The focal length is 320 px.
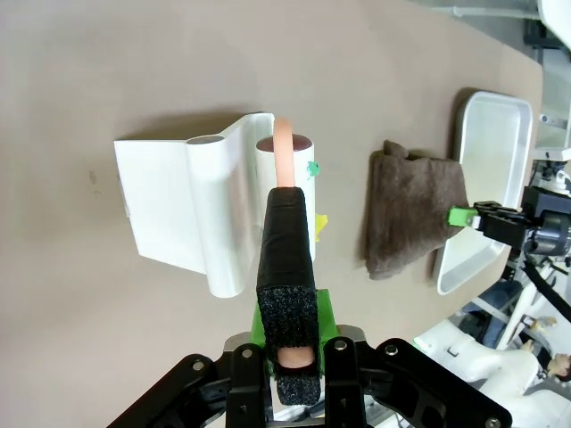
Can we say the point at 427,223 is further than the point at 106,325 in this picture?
Yes

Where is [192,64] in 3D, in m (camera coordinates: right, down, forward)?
(-0.080, -0.134, 0.228)

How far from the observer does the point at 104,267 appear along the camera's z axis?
0.834ft

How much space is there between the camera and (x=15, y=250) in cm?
20.3

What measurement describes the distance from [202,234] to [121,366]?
0.730ft

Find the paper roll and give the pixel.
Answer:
(304,198)

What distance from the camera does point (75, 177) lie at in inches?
8.42

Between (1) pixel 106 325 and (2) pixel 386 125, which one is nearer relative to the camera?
(1) pixel 106 325

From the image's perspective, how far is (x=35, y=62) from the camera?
0.160m

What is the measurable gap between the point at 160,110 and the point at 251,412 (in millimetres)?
229

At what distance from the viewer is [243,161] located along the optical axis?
0.699ft

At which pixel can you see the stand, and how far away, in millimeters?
[179,215], 220 millimeters

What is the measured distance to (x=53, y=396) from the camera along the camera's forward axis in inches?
10.43

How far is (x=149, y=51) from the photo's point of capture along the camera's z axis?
8.09 inches

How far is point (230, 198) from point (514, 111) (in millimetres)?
621

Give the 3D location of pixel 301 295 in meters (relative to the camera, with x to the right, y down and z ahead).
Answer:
(0.003, 0.021, 0.104)

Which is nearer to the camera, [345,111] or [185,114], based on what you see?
[185,114]

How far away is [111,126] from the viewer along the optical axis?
215 millimetres

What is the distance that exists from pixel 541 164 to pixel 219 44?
1.283 ft
